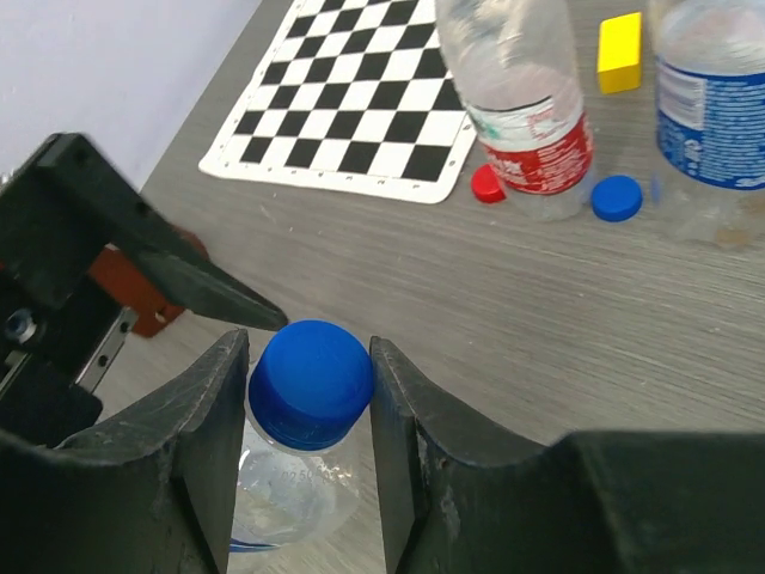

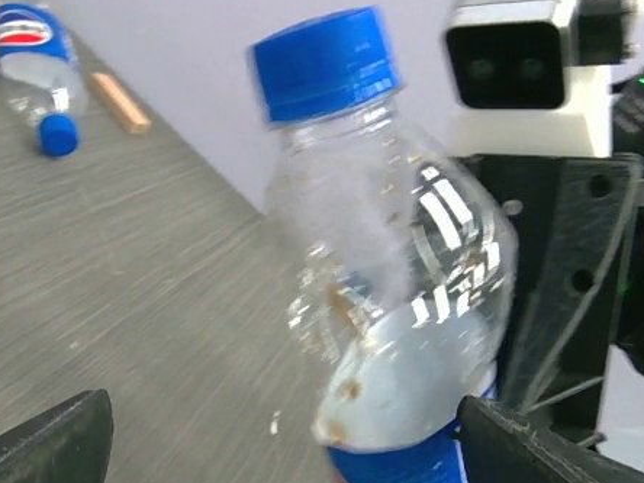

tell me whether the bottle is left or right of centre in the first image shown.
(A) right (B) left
(A)
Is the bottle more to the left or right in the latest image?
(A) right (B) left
(B)
